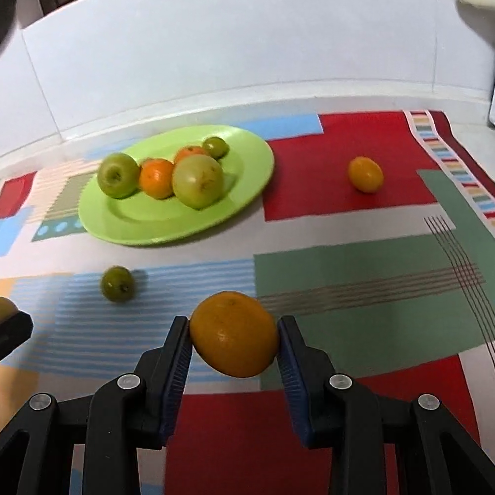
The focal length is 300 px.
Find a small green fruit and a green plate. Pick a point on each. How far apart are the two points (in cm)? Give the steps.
Small green fruit: at (118, 283), depth ≈ 21.4 cm
Green plate: at (140, 231), depth ≈ 26.4 cm
Difference across the image ≈ 4.0 cm
Depth difference = 26.4 - 21.4 = 5.0 cm
Total distance = √(difference across the image² + depth difference²) = √(4.0² + 5.0²) = 6.4 cm
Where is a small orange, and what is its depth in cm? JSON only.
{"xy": [365, 174], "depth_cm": 25.8}
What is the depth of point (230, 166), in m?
0.329
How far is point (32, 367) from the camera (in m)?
0.190
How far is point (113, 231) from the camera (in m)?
0.268
